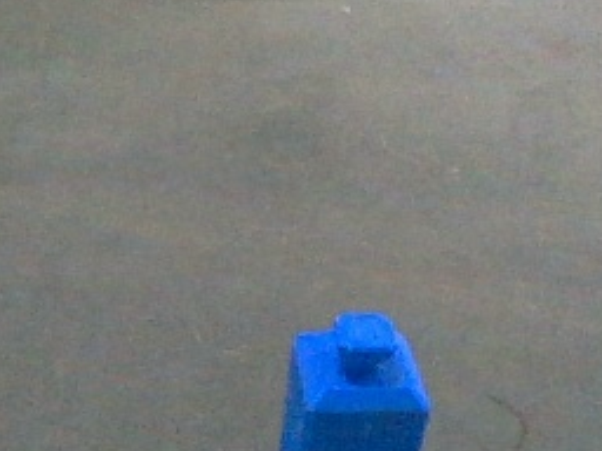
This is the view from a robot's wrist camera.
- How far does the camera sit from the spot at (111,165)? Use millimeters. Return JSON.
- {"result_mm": 668}
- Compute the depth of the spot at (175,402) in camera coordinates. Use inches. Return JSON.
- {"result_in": 17.5}
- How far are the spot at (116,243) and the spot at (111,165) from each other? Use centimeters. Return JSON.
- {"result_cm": 11.3}
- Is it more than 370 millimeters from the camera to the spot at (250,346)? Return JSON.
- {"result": true}
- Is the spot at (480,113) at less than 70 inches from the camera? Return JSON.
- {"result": true}
